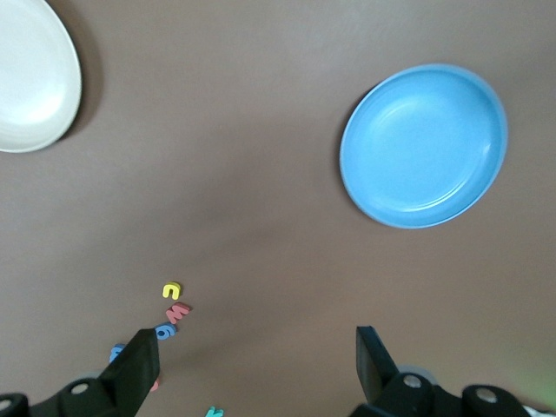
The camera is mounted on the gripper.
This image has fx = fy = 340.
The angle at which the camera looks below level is 71°.
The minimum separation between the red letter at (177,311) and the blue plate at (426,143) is 12 inches.
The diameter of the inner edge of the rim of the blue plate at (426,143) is 8 inches.
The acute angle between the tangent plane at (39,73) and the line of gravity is 89°.
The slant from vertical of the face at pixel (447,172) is 87°.
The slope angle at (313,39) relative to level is 0°.
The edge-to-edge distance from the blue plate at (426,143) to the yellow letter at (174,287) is 11 inches.
